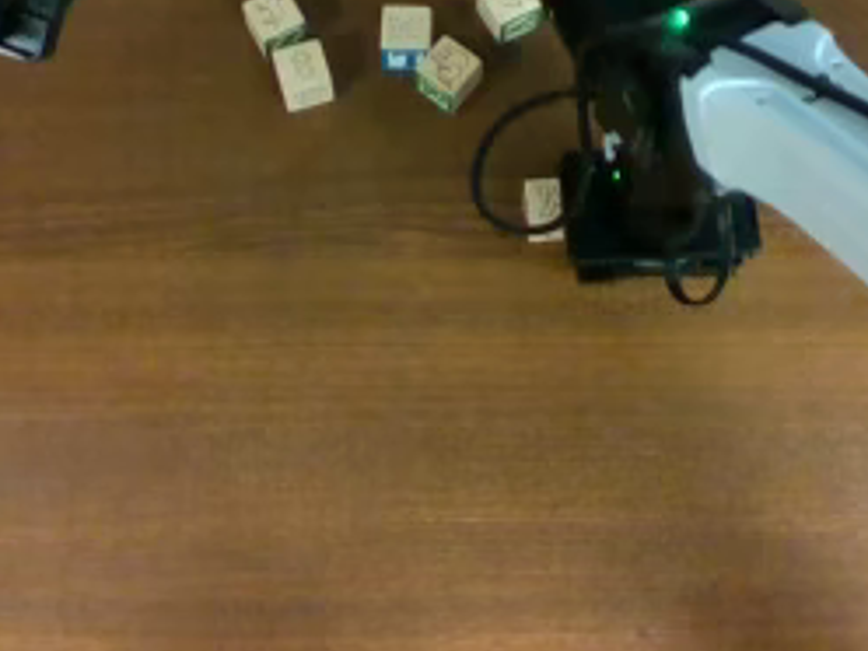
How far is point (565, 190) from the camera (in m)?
0.84
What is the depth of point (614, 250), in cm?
83.1
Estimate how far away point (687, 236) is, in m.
0.81
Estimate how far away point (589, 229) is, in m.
0.83
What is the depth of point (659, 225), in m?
0.80
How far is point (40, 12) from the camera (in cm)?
66.8
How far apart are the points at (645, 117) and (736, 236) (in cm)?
17.9
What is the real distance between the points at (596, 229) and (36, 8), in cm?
31.7
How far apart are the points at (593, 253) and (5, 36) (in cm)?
32.2
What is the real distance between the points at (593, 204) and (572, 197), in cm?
1.2
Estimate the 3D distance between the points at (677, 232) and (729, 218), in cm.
4.7
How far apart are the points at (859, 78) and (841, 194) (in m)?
0.06
